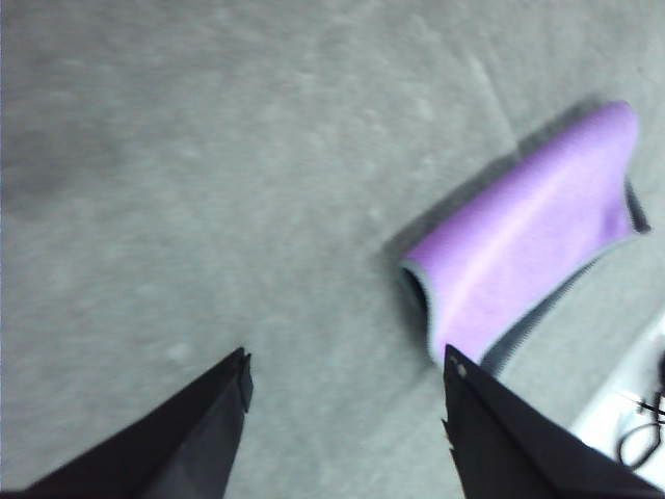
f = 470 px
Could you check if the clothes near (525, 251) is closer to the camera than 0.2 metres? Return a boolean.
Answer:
False
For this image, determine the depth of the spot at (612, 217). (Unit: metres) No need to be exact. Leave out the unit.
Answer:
0.39
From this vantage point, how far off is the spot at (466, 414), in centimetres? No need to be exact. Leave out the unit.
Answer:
10
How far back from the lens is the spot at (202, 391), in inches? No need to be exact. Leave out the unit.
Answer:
4
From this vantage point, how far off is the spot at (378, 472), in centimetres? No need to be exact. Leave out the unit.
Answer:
31
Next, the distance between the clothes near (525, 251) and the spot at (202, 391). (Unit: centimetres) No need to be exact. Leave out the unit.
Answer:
29
